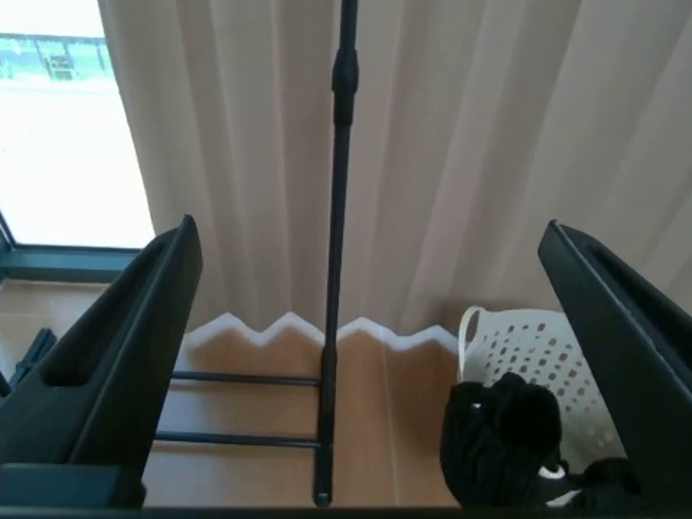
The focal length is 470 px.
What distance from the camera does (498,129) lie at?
950 millimetres

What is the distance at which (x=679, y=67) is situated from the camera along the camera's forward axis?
854 mm

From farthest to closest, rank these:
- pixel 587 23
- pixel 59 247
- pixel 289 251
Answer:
pixel 59 247
pixel 289 251
pixel 587 23

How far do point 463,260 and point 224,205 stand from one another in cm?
59.4

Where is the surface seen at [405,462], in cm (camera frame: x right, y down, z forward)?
(14.1, 47.8, 110.4)

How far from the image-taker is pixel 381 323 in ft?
4.372

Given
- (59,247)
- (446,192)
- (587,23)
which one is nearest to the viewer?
(587,23)

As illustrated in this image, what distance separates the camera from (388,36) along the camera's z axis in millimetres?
840

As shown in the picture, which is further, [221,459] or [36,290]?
[36,290]

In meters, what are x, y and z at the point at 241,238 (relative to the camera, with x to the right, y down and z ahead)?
(-0.241, -0.048, 1.079)

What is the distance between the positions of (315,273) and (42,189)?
0.828 meters

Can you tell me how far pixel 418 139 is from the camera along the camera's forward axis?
961mm

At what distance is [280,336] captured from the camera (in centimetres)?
134.9

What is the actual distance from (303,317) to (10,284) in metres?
0.975

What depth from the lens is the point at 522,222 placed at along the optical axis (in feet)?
3.456

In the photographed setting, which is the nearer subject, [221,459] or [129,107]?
[129,107]

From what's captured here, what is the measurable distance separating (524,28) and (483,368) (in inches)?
26.55

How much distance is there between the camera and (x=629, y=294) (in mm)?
149

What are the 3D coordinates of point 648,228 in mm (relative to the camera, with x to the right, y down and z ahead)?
(705, -72, 1099)

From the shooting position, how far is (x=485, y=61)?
85.0 centimetres

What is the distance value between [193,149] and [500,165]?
644 millimetres

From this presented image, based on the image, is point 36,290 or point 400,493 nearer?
point 400,493

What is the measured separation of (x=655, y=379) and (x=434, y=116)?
858 mm
